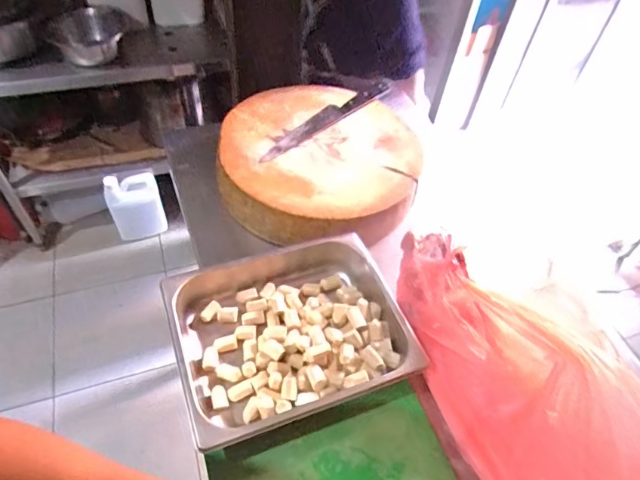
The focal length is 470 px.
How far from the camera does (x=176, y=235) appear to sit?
1838mm

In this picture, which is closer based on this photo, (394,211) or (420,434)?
(420,434)

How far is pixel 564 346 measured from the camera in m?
0.551

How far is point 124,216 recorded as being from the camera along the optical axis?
168.9 centimetres

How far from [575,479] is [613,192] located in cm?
207.5

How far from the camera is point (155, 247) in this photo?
5.982ft

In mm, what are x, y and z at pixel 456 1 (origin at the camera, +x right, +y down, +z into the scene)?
(452, -792, 1542)

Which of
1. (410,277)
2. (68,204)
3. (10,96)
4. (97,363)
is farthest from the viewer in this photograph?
(68,204)

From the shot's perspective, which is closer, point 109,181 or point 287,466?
point 287,466

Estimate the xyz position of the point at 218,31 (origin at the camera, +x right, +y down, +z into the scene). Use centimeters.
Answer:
(-29.9, -61.5, 137.1)

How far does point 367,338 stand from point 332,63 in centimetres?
75.4

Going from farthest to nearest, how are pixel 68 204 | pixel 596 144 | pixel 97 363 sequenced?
pixel 596 144, pixel 68 204, pixel 97 363

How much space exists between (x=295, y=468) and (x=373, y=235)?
40.3cm

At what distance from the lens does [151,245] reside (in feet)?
5.970

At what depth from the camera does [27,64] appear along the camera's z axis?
4.261 ft

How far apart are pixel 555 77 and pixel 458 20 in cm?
87.3

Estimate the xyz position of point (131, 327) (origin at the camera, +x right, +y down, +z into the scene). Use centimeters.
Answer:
(-65.2, 30.2, 161.0)

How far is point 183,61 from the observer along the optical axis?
4.862 feet

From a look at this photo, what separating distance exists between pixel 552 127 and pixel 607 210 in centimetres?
47.6

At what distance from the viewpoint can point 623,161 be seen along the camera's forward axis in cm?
216.4

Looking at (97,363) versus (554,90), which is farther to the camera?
(554,90)

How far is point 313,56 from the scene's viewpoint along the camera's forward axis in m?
1.149

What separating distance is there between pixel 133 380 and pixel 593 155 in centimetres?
220.5
